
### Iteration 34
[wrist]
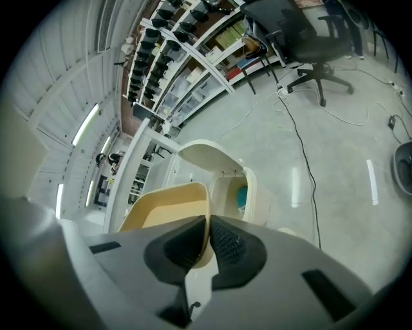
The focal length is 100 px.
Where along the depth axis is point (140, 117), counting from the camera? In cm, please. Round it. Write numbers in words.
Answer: Two hundred ninety-five centimetres.

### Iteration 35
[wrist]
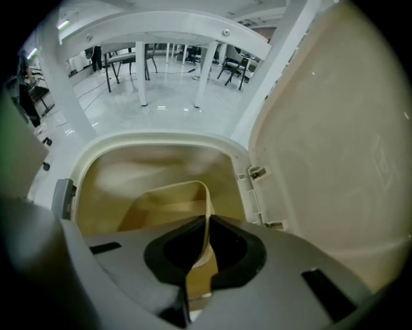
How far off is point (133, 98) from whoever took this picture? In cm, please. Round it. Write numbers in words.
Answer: Seventy-six centimetres.
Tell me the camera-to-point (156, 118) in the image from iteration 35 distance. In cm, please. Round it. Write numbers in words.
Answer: Sixty-nine centimetres.
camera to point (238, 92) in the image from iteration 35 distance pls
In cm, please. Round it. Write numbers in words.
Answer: One hundred fifty centimetres.

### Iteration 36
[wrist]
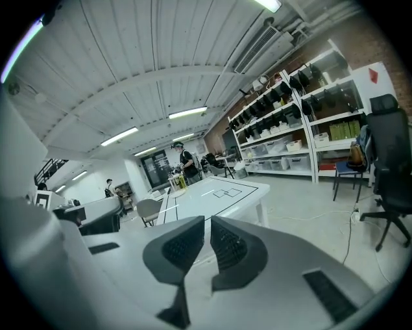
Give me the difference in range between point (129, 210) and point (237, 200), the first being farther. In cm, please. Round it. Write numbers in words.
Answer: Two hundred eighty-three centimetres.
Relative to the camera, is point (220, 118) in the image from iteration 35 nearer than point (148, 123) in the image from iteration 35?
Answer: No.
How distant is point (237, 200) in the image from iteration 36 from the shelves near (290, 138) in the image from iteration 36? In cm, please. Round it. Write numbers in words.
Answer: Two hundred twenty centimetres.
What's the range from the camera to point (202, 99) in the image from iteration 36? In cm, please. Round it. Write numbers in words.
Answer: Two hundred eighty-seven centimetres.
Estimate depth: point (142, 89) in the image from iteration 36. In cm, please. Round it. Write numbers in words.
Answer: One hundred fifty-nine centimetres.
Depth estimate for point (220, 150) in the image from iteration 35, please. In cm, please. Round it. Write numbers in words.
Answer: Fourteen centimetres.
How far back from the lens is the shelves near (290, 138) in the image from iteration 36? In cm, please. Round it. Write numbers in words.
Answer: One hundred sixty-eight centimetres.
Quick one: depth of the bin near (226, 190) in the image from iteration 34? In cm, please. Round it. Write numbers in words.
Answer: Fifty-three centimetres.
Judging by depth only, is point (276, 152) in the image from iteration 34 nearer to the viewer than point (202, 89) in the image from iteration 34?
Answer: Yes.
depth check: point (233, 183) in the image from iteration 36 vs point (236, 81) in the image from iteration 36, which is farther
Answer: Point (236, 81) in the image from iteration 36.
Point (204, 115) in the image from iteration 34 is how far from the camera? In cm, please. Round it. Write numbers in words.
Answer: One hundred ninety-two centimetres.
